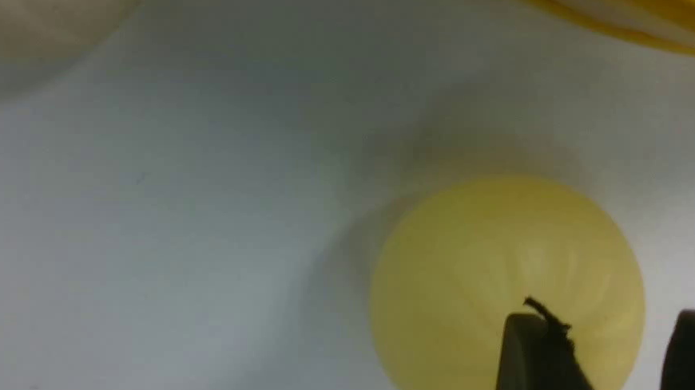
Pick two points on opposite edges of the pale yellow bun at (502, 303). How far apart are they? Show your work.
Physical size ~ 5.5 cm
Edges: (376, 350), (634, 255)
Size in pixels = sqrt((634 - 376)**2 + (350 - 255)**2) = 275 px
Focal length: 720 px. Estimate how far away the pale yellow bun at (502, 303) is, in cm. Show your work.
Depth = focal length * physical size / size in pixels = 720 * 5.5 / 275 = 14.4 cm
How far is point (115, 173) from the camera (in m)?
0.15
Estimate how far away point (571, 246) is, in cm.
13.3
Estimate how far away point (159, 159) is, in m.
0.15
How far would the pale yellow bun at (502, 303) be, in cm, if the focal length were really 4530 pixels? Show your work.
Depth = focal length * physical size / size in pixels = 4530 * 5.5 / 275 = 90.6 cm
